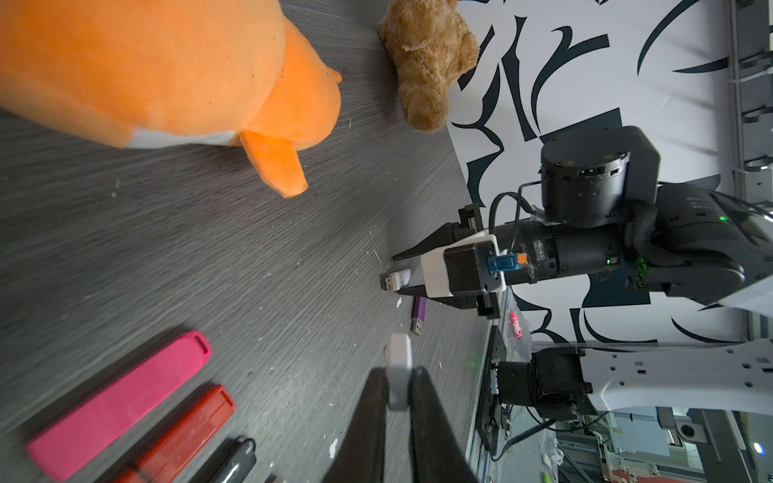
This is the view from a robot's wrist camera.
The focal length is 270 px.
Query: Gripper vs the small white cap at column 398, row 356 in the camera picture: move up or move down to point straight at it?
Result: up
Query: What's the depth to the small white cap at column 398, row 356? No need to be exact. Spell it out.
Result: nine centimetres
